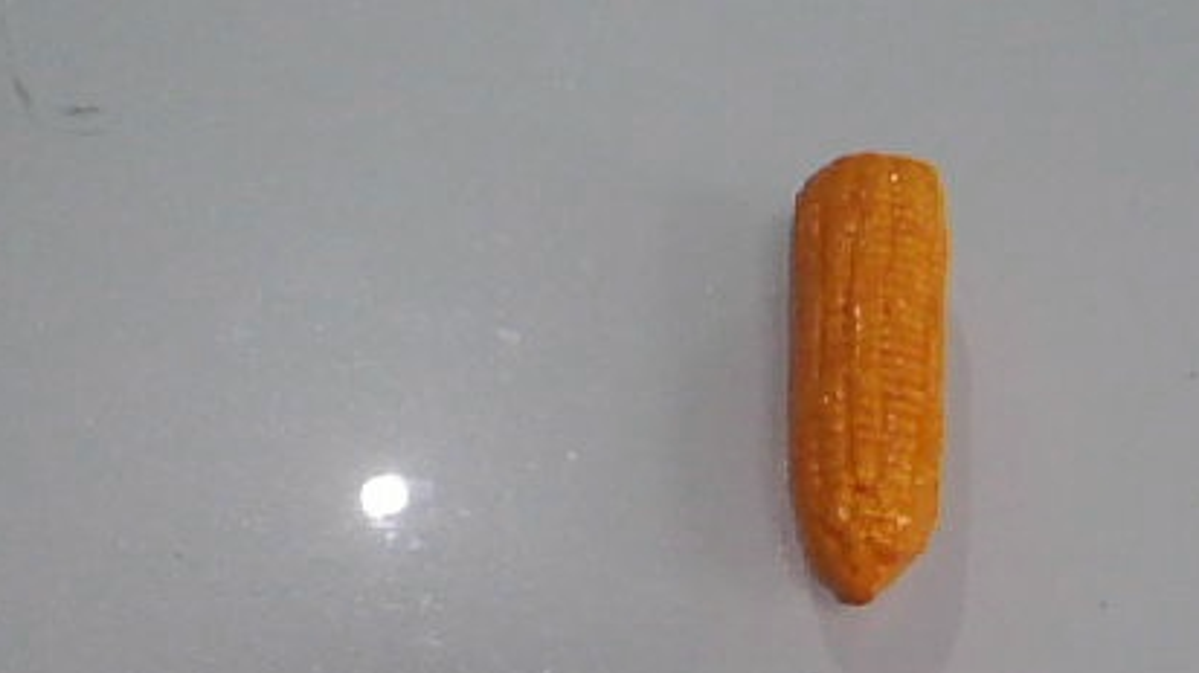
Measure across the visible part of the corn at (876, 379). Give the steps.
Real size ≈ 4.1 cm
Edge pixels: (788, 378), (944, 381)
Size in pixels = √((944 − 788)² + (381 − 378)²) = 156 px
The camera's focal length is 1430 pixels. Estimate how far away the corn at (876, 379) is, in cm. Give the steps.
Depth = focal length × real size / size in pixels = 1430 × 4.1 / 156 = 37.6 cm
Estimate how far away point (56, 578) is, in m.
0.363
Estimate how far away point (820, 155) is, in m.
0.457
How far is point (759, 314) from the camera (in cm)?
42.1
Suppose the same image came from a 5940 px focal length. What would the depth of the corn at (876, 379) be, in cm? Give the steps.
Depth = focal length × real size / size in pixels = 5940 × 4.1 / 156 = 156.1 cm
